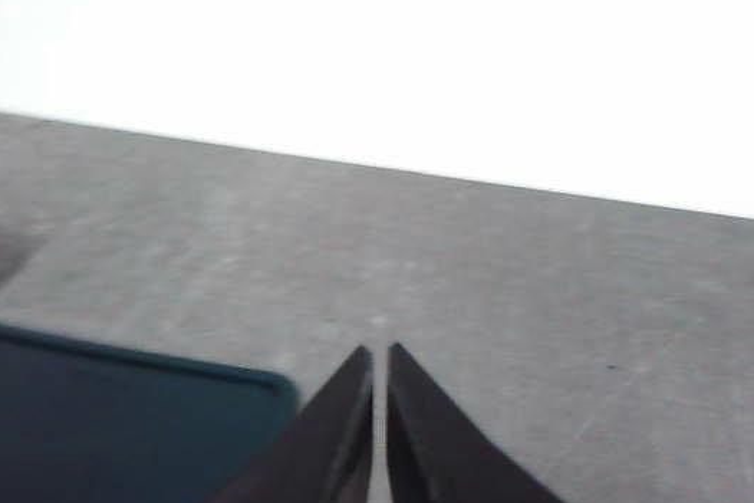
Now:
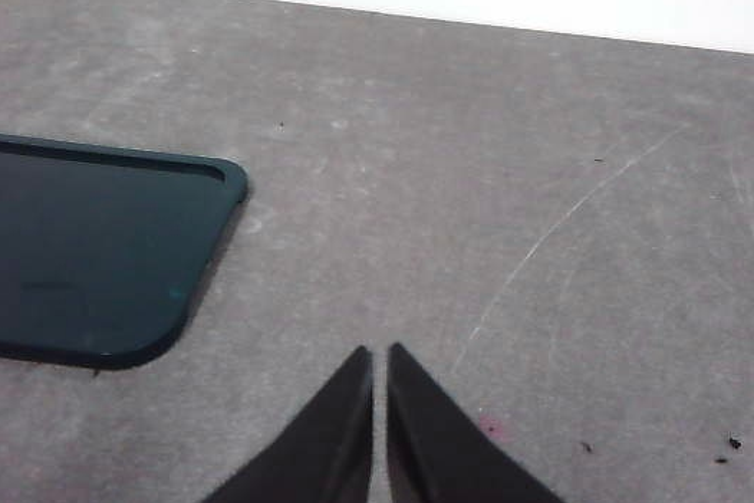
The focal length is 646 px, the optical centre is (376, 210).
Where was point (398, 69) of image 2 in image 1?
[436, 248]
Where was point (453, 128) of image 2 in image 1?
[480, 325]
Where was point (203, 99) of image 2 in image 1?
[264, 291]
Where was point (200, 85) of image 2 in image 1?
[263, 273]
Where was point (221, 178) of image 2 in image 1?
[274, 393]
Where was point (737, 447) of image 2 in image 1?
out of view
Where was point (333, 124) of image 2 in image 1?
[375, 320]
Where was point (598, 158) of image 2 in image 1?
[610, 365]
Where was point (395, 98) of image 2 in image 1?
[431, 286]
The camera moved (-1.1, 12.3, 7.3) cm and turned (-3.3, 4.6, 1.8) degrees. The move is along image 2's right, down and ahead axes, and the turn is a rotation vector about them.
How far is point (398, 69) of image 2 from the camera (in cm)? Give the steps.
In image 1: (436, 248)
Lens distortion: small
Corrected for the turn = (436, 248) rotated by (3.3, -4.6, -1.8) degrees = (384, 210)
Disparity in y = 210 − 69 = 141 px
Pixels from centre = 210 − 210 = 0 px
Depth = (focal length × move down − pixels from centre × move ahead) ÷ disparity = (646 × 12.3 − 0 × 7.3) ÷ 141 = (7945.8 − 0) ÷ 141 = 7945.8 ÷ 141 = 56.4 cm
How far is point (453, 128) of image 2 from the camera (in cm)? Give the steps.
In image 1: (480, 325)
Lens distortion: small
Corrected for the turn = (480, 325) rotated by (3.3, -4.6, -1.8) degrees = (430, 284)
Disparity in y = 284 − 128 = 156 px
Pixels from centre = 284 − 210 = 74 px
Depth = (focal length × move down − pixels from centre × move ahead) ÷ disparity = (646 × 12.3 − 74 × 7.3) ÷ 156 = (7945.8 − 540.2) ÷ 156 = 7405.6 ÷ 156 = 47.5 cm
